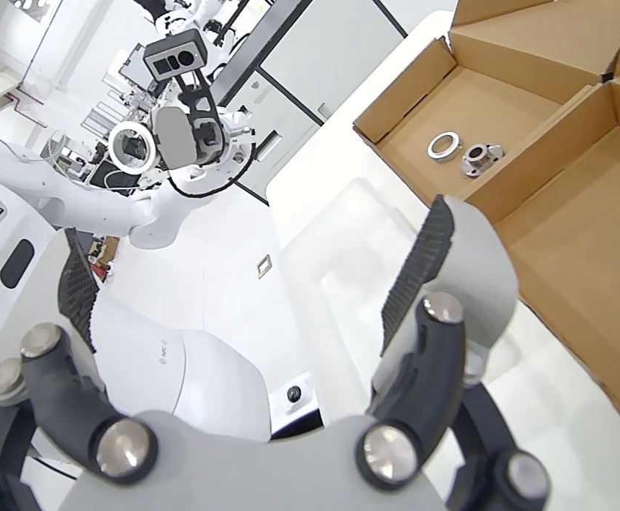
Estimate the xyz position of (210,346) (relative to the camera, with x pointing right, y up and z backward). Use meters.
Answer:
(-0.164, -0.145, -0.568)

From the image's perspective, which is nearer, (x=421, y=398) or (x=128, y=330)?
(x=421, y=398)

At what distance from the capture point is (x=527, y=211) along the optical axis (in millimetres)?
442

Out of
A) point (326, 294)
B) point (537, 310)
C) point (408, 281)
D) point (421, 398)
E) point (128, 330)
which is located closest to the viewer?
point (421, 398)

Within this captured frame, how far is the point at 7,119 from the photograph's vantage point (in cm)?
457.5

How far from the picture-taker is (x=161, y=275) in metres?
3.258

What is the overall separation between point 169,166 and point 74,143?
19.682ft

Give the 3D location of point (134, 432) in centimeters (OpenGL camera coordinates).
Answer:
(-2.9, -2.9, -5.8)

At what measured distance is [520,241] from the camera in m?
0.433

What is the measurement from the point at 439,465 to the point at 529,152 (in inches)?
13.72

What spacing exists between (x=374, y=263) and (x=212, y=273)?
2.195 m

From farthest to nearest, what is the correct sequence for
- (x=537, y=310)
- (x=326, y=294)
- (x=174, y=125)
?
1. (x=326, y=294)
2. (x=537, y=310)
3. (x=174, y=125)

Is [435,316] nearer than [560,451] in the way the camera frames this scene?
Yes

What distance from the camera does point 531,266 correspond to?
41.3 centimetres

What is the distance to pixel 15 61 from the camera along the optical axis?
4.352m

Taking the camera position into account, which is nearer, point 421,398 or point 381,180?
point 421,398

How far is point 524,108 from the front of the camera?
1.643 ft

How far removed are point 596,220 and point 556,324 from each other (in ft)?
0.390

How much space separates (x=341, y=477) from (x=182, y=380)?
49.0 cm

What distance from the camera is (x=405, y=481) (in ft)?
0.188

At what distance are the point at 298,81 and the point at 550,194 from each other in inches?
30.84

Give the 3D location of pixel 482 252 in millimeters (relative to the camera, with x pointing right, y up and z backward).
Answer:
(38, 1, -85)

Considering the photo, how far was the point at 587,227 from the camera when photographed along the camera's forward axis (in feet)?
1.278
